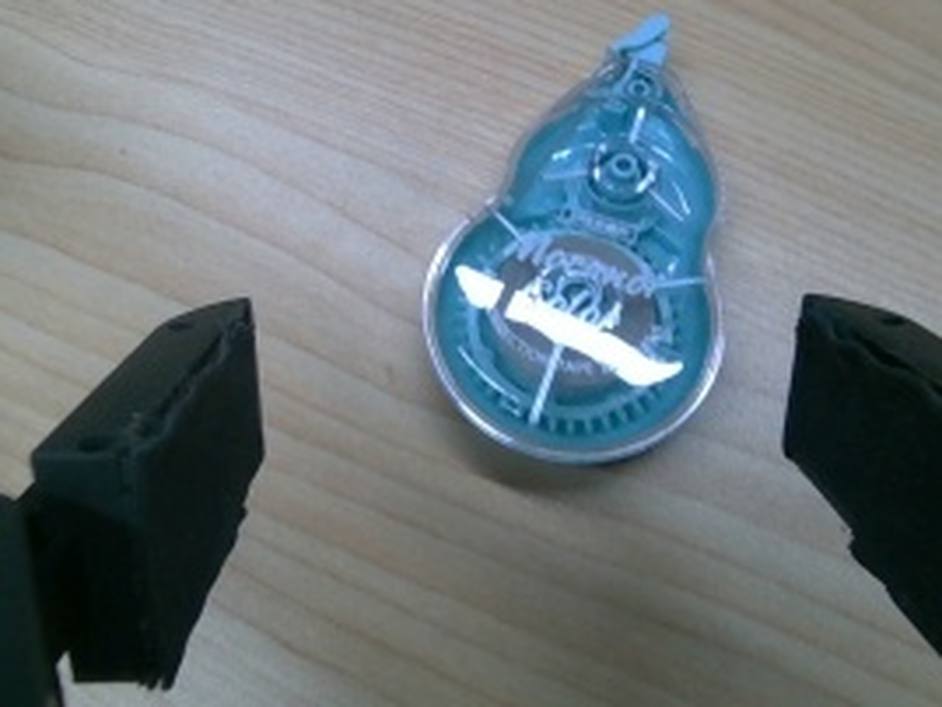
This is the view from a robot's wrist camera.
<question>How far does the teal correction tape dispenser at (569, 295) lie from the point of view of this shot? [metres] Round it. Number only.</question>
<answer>0.13</answer>
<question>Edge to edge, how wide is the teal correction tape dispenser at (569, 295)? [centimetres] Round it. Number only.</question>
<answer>5</answer>
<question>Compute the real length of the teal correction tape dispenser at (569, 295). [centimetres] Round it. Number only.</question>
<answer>7</answer>
